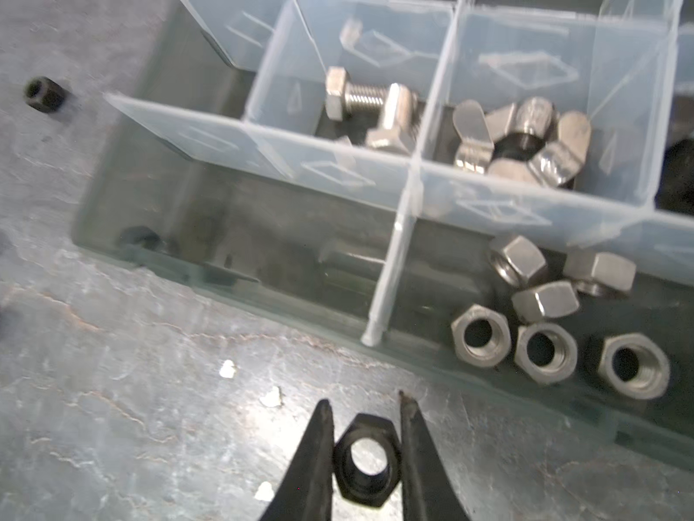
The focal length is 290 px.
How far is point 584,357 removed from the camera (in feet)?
0.413

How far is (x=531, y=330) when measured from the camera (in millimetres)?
122

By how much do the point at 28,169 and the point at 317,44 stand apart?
240mm

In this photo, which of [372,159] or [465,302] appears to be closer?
[372,159]

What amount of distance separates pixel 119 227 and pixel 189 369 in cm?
8.0

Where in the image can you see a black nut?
[365,460]

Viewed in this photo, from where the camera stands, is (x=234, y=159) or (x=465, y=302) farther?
(x=234, y=159)

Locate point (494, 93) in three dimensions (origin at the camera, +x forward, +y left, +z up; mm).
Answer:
(136, -72, 76)

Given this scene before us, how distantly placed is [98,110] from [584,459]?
356 millimetres

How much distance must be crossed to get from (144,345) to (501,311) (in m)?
0.200

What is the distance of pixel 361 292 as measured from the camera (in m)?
0.156

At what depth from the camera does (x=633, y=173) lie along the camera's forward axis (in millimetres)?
92

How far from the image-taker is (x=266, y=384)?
16.2 cm

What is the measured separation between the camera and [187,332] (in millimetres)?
178

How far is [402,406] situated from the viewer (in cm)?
9.3

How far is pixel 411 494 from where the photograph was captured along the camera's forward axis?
6.7 centimetres

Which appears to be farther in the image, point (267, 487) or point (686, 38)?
point (267, 487)

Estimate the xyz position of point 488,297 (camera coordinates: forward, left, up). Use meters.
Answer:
(0.140, -0.069, -0.017)
